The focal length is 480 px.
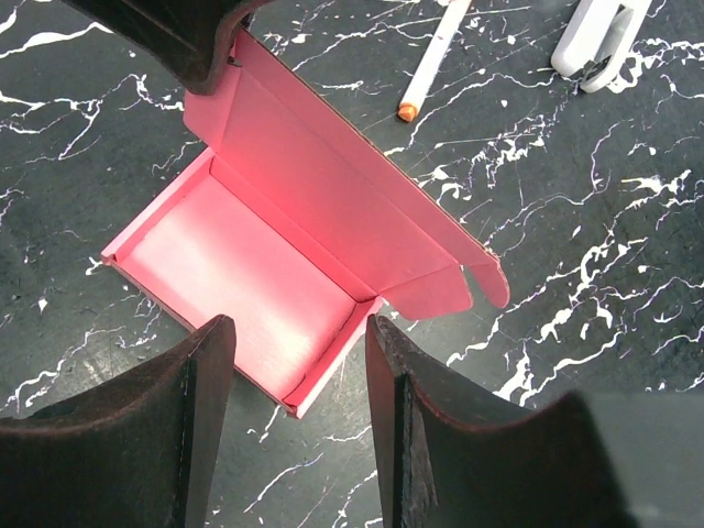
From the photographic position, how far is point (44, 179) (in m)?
0.250

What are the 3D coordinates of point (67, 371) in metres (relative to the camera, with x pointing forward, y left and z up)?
(0.243, 0.152, -0.057)

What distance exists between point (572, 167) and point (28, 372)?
1.200 ft

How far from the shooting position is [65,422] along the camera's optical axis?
0.200 feet

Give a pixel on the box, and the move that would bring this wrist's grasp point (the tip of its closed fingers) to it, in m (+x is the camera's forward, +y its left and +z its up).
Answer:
[278,248], offset (0.132, 0.026, 0.028)

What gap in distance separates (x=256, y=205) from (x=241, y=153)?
4.5cm

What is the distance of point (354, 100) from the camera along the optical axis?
0.307 metres

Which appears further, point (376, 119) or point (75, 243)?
point (376, 119)

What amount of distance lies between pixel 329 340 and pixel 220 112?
141 mm

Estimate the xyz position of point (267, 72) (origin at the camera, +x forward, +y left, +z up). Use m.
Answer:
(0.174, 0.031, 0.071)

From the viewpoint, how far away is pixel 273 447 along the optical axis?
0.269m

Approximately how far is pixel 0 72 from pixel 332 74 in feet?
0.623

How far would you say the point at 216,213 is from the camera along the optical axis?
0.890 ft

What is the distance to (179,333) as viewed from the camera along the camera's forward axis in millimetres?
262

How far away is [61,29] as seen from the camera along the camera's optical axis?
0.261 meters

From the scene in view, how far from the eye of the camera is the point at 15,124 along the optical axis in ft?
0.818

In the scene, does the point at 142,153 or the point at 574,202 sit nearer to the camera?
the point at 142,153

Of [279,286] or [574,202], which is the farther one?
[574,202]
